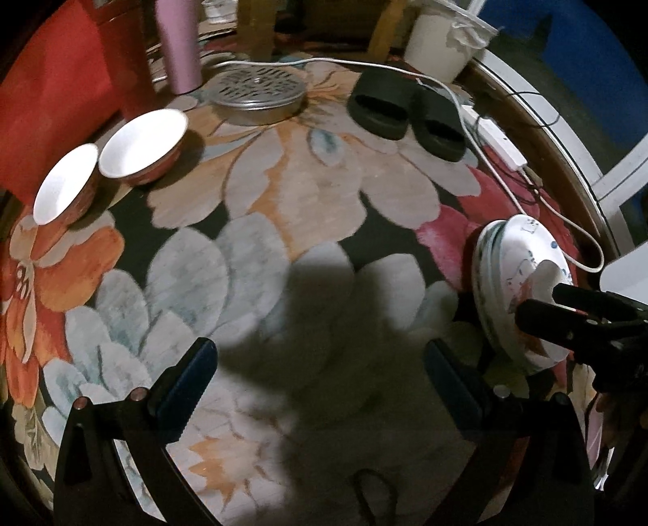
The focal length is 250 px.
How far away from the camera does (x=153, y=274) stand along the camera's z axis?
7.56 inches

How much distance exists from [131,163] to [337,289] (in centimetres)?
27.7

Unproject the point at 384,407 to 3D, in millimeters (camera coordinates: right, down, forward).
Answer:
(54, 120, 189)

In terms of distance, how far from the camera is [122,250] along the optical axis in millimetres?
192

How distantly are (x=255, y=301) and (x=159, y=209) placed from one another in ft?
0.477

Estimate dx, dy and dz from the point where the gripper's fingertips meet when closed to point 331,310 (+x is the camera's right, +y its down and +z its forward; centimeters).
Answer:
(0.7, 0.1, 8.2)

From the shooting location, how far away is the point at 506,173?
367 mm

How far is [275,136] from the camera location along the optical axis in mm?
276

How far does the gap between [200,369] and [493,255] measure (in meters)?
0.258

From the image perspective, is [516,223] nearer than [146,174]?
No

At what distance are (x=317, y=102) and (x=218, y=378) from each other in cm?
38.2

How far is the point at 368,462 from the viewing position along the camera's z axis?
16.8cm

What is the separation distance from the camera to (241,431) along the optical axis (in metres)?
0.162

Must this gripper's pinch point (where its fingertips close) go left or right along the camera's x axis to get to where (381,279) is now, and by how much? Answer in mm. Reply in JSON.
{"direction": "right", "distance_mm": 56}

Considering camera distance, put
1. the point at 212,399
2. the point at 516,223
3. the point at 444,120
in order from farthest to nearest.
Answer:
the point at 444,120
the point at 516,223
the point at 212,399

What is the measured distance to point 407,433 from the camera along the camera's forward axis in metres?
0.182

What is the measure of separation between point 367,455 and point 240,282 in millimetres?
190

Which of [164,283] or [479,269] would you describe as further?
[479,269]

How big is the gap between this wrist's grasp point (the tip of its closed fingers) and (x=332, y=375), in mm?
82

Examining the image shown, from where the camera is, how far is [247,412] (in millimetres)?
169

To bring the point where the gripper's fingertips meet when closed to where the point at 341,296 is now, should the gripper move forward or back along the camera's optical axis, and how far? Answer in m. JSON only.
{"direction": "forward", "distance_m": 0.088}

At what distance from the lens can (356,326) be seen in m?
0.211

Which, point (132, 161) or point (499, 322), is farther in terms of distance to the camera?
point (132, 161)

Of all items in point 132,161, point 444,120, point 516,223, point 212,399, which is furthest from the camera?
point 444,120

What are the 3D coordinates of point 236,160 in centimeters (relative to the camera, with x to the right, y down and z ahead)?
(-9.8, -12.4, 25.2)

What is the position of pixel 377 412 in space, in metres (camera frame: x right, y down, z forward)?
(0.047, 0.123, 0.187)

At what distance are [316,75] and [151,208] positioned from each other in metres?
0.368
